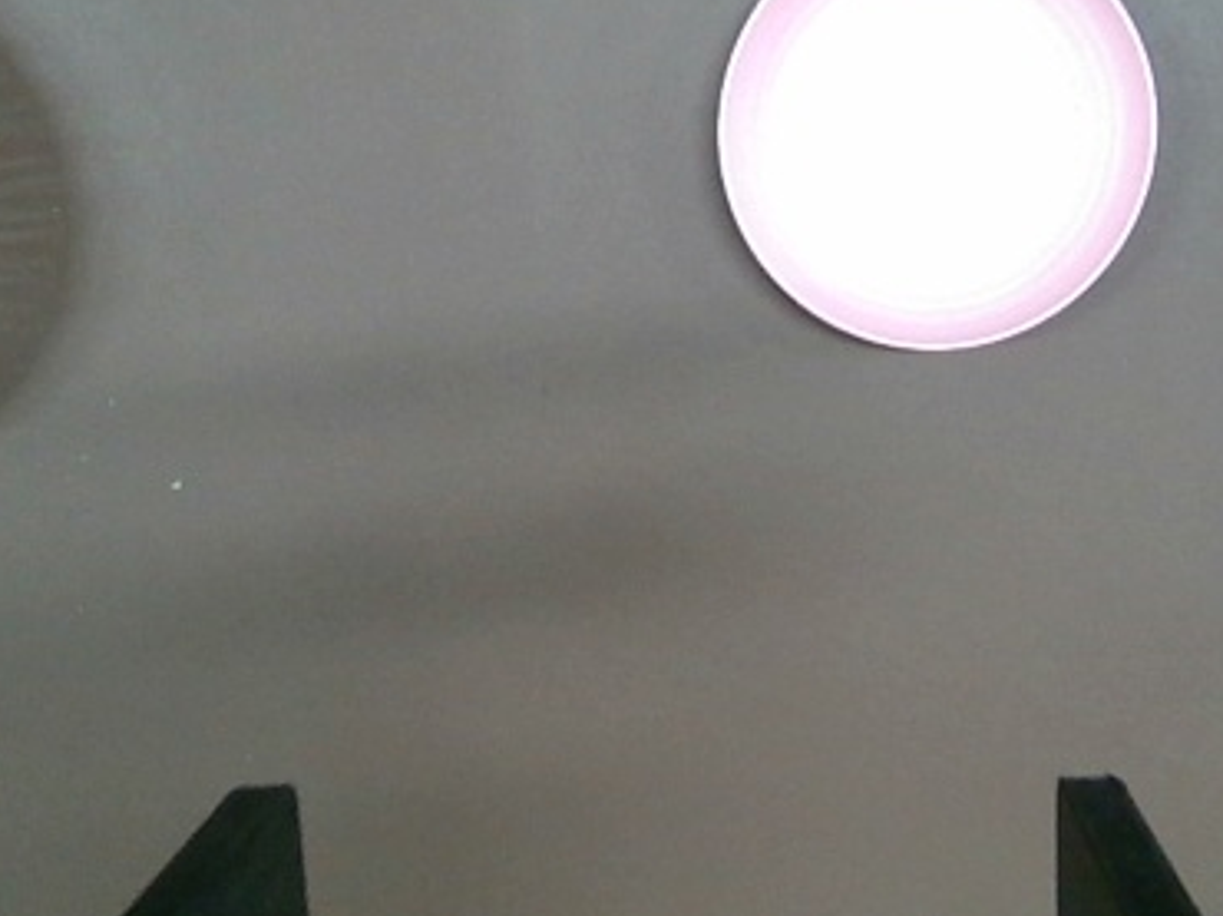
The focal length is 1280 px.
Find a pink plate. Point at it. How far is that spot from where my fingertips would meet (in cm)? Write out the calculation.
Where the fingertips would meet: at (680, 801), depth ≈ 16.4 cm
Pink plate: at (937, 100), depth ≈ 58.2 cm
Forward = object depth − fingertip depth = 58.2 − 16.4 = 41.8 cm
Right of the fingertips ≈ 8.9 cm
Down from the fingertips ≈ -16.7 cm
Straight-line distance = √(forward² + right² + down²) = √(41.8² + 8.9² + (-16.7)²) = 45.9 cm
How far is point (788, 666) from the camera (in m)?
0.635
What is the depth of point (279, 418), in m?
0.621
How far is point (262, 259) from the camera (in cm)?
61.0
